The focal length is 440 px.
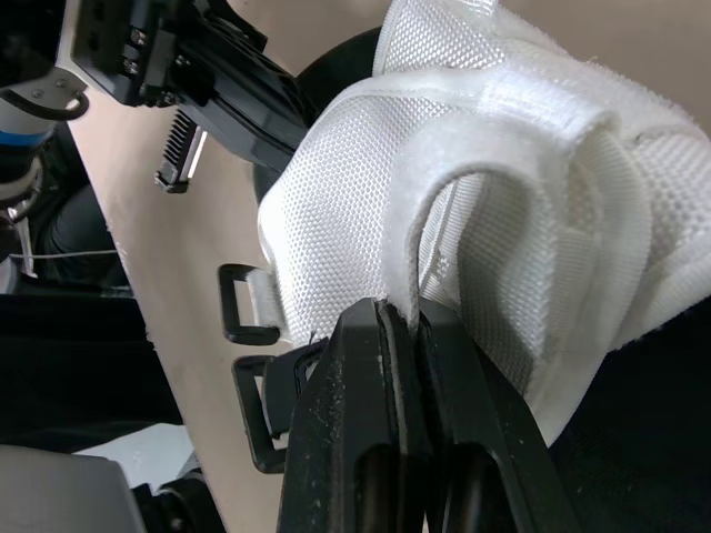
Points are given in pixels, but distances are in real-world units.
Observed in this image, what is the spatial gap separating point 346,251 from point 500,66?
0.189 ft

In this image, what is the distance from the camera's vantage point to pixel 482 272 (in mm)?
87

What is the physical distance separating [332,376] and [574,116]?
0.061 metres

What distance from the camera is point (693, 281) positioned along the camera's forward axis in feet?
0.249

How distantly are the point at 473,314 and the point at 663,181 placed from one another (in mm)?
42

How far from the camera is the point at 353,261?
0.115 metres

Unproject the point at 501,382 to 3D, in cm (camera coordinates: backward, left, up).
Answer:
(-6.5, -2.2, -1.7)

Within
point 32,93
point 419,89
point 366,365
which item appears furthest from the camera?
point 32,93

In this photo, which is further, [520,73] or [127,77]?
[127,77]

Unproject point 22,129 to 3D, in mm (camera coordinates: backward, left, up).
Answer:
(-220, 170, 72)

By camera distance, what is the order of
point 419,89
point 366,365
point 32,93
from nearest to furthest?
point 366,365
point 419,89
point 32,93

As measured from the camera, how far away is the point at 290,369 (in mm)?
114

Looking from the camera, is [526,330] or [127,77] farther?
[127,77]

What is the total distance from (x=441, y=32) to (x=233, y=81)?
7.0cm

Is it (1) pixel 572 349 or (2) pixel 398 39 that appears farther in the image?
(2) pixel 398 39

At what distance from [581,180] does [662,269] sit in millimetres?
22

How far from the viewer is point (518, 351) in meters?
0.084

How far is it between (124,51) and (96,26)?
1.3cm

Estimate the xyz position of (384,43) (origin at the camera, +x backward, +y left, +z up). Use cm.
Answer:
(-12.2, -0.9, 6.4)

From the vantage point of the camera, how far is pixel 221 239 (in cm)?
24.4

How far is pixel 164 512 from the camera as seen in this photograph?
12.70 inches

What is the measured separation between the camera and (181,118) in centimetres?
18.1

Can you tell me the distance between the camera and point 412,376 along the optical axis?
0.067 m
